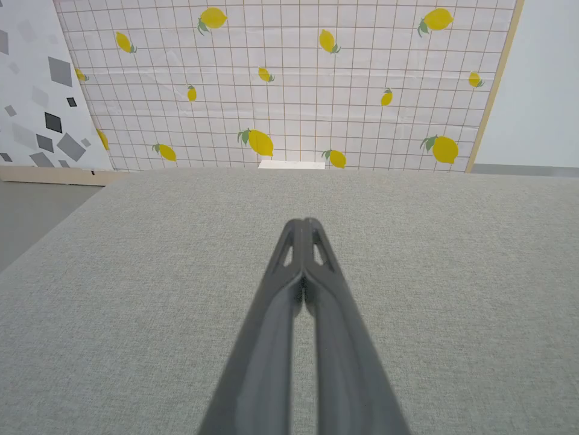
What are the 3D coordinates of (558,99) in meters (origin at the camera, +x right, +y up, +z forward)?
(0.903, 0.393, 0.925)

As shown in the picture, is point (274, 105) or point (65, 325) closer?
point (65, 325)

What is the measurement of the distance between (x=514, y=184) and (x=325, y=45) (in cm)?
59.0

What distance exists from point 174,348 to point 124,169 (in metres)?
1.01

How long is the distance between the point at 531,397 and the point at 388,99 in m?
0.80

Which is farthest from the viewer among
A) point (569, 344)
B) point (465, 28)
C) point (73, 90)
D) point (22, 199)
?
point (22, 199)

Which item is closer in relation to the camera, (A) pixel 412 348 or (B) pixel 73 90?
(A) pixel 412 348

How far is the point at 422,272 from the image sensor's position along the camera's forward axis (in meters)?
0.27

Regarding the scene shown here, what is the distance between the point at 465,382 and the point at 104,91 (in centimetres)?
111.1

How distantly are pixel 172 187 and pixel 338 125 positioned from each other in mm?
611

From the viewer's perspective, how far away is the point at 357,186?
1.328 feet

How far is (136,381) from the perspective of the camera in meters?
0.21

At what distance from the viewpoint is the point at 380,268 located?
0.27 metres

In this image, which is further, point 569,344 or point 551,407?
point 569,344

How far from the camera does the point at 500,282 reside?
0.832 feet

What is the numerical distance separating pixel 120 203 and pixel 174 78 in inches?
24.01

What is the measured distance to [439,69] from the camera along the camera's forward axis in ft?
2.51

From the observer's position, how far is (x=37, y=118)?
967 millimetres

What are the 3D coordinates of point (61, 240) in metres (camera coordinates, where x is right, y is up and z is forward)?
(-0.268, -0.027, 0.342)

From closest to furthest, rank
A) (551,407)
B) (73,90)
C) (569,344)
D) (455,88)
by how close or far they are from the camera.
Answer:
(551,407) < (569,344) < (455,88) < (73,90)

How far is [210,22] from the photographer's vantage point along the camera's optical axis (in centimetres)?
75.7

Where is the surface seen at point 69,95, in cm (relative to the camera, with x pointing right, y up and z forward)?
(-70.4, 38.9, 90.8)

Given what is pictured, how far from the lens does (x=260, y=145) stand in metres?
0.95
